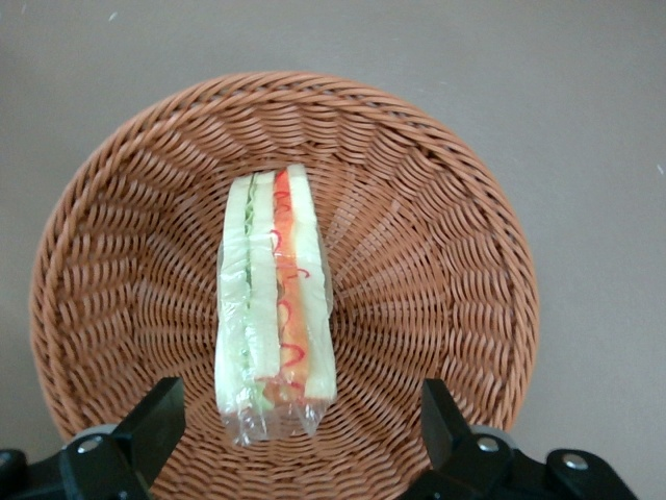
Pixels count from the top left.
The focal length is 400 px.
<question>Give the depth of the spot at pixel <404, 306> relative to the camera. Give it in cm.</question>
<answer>It's 27.4 cm away.</answer>
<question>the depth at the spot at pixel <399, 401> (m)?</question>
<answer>It's 0.282 m away.</answer>
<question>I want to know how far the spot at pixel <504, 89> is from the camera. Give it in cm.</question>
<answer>About 27.0 cm.</answer>
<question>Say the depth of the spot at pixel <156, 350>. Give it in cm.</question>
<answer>Approximately 27.4 cm.</answer>
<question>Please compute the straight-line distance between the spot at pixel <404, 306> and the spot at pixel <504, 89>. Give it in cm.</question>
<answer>roughly 16.1 cm</answer>
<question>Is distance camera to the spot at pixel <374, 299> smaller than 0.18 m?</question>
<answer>No</answer>
